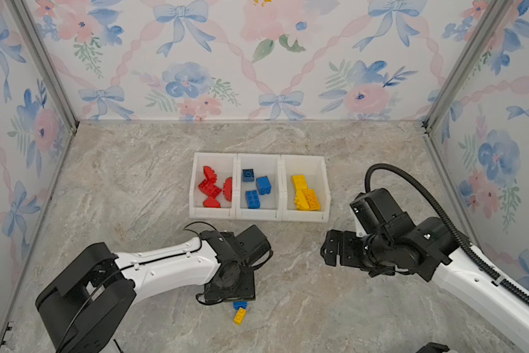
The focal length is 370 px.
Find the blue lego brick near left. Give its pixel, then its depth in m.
(253, 202), 1.018 m
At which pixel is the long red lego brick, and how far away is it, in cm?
(208, 186), 105.1 cm
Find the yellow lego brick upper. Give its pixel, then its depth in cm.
(301, 183), 106.0 cm
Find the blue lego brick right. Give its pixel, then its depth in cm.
(263, 183), 105.2 cm
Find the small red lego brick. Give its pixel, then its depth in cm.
(212, 202), 103.5 cm
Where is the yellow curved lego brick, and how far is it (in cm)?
(314, 205), 101.1 cm
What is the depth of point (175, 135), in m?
1.199
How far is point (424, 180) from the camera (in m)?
1.092
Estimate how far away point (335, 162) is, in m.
1.134
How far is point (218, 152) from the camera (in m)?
1.156
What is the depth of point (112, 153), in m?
1.154
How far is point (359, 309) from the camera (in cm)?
86.2
